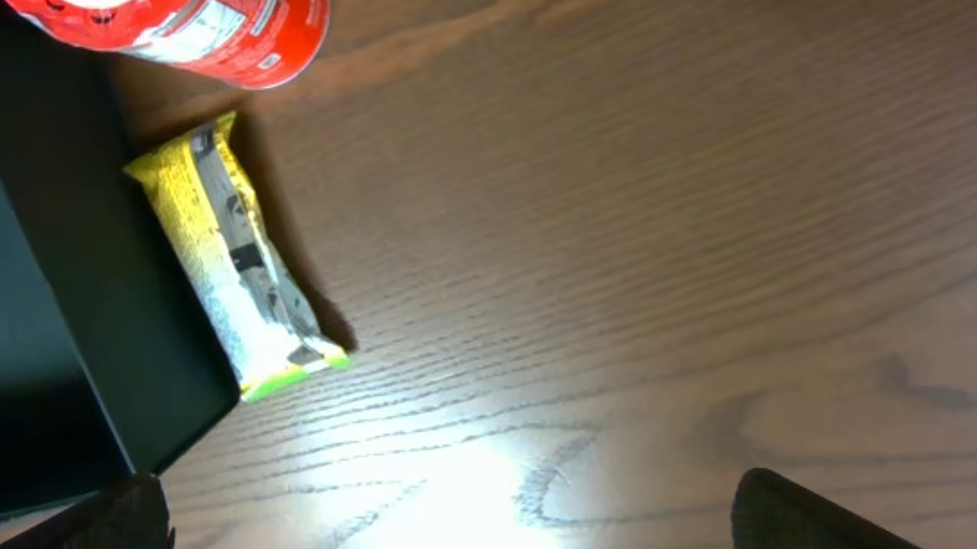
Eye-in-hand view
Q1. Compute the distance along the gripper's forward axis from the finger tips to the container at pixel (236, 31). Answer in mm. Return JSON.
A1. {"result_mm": 133}

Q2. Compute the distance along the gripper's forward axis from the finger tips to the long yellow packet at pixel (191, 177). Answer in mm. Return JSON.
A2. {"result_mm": 172}

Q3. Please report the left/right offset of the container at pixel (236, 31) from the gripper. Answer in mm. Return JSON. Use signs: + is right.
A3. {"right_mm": -66}

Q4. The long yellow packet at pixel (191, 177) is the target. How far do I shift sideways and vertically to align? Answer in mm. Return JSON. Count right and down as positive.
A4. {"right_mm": -106, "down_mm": -17}

